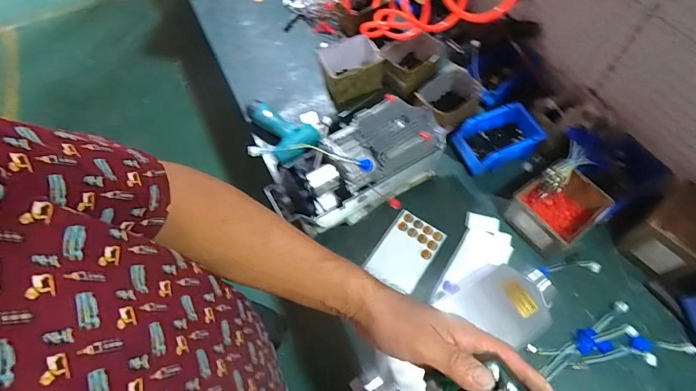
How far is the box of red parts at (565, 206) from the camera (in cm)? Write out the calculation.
Opposite edges: (586, 177), (524, 239)
Real size ≈ 18.4 cm
Size in the image = √((586 − 524)² + (239 − 177)²) = 88 px
Focal length ≈ 370 px
Distance = focal length × real size / size in the image = 370 × 18.4 / 88 = 77.4 cm
